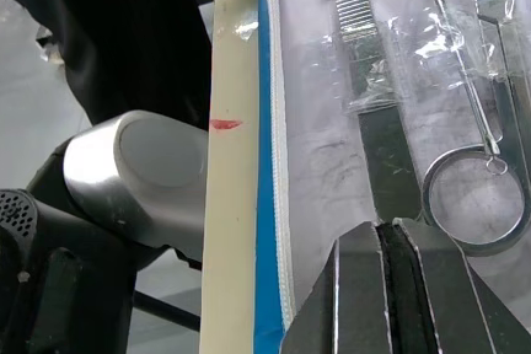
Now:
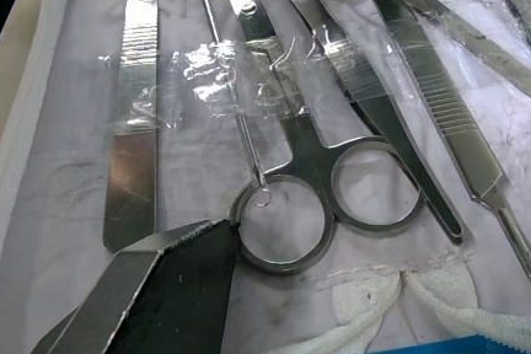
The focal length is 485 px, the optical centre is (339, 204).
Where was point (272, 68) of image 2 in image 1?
[499, 26]
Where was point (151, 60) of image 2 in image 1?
[373, 34]
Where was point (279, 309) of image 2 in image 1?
out of view
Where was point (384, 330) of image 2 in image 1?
out of view
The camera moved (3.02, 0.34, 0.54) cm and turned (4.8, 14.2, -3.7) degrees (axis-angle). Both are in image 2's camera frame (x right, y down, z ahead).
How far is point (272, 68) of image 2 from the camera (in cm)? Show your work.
Match in image 1: (499, 26)
Lens distortion: small
Without the rotation = (499, 26) rotated by (-4.8, -14.2, 3.7) degrees = (380, 85)
Disparity in x = 380 - 272 = 108 px
Pixels from centre = 380 - 339 = 41 px
Depth = (focal length · move right - pixels from centre · move ahead) / disparity = (485 · 3.02 - 41 · 0.54) / 108 = (1464.7 - 22.14) / 108 = 1442.56 / 108 = 13.4 cm
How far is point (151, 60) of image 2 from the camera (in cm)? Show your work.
Match in image 1: (373, 34)
Lens distortion: small
Without the rotation = (373, 34) rotated by (-4.8, -14.2, 3.7) degrees = (262, 76)
Disparity in x = 262 - 151 = 111 px
Pixels from centre = 262 - 339 = -77 px
Depth = (focal length · move right - pixels from centre · move ahead) / disparity = (485 · 3.02 - (-77) · 0.54) / 111 = (1464.7 - (-41.58)) / 111 = 1506.28 / 111 = 13.6 cm
